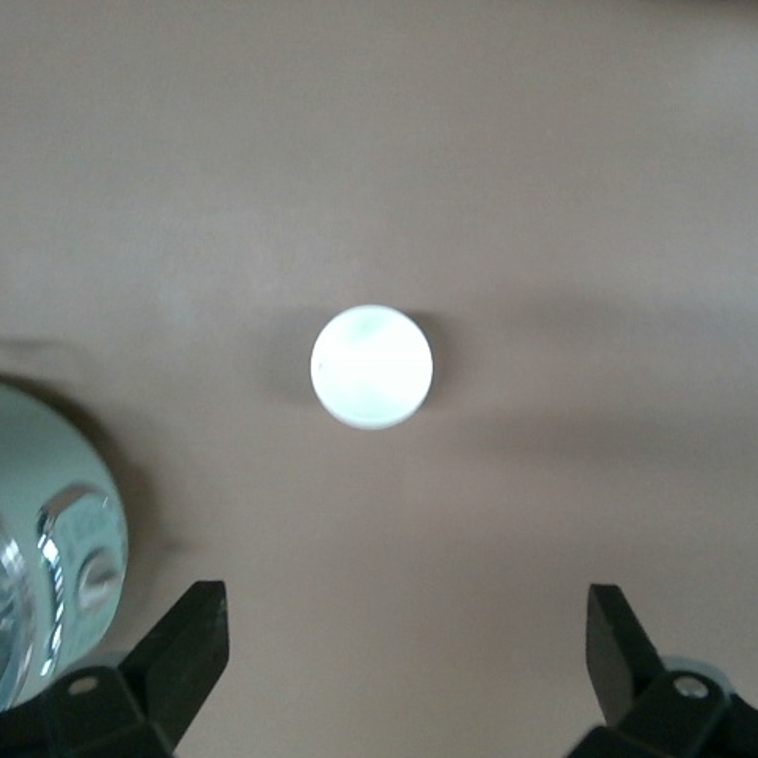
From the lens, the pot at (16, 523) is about 358 millimetres away.
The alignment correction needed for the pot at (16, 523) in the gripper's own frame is 243 millimetres to the left and 36 millimetres down.
